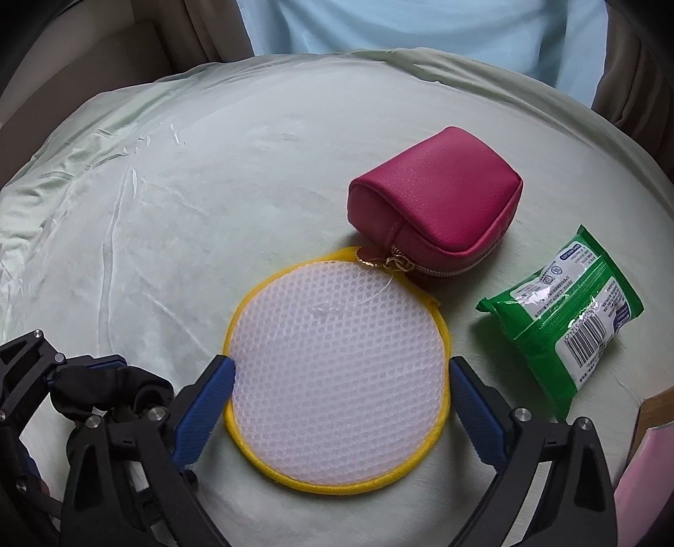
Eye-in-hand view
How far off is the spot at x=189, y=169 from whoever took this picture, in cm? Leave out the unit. 19.8
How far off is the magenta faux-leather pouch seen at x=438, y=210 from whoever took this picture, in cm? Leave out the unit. 9.4
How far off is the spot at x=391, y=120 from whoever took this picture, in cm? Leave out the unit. 19.8
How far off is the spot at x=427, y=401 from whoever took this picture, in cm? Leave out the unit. 9.1
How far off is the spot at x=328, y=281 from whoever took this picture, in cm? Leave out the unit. 11.5
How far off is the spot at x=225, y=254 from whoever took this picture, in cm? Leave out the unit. 13.9
